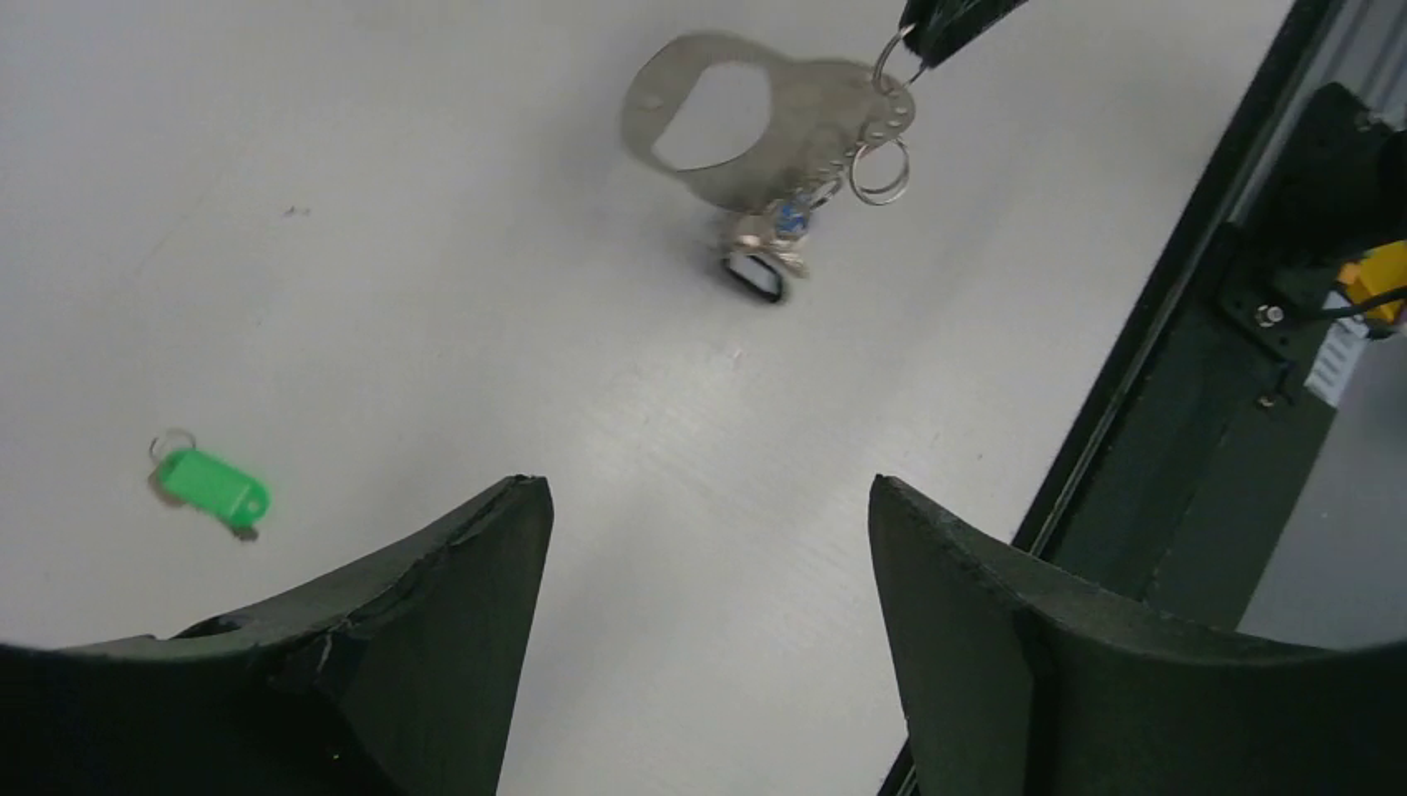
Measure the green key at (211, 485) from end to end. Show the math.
Actual size ≈ 5.0 cm
Edge pixels: (161, 460), (264, 513)
Apparent size = √((264 - 161)² + (513 - 460)²) = 116 px
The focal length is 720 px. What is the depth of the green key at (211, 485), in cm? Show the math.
Distance = focal length × actual size / apparent size = 720 × 5.0 / 116 = 31.0 cm
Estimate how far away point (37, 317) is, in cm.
32.1
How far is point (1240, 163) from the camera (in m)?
0.456
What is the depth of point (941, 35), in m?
0.195
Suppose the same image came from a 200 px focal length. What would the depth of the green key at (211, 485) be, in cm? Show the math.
Distance = focal length × actual size / apparent size = 200 × 5.0 / 116 = 8.6 cm
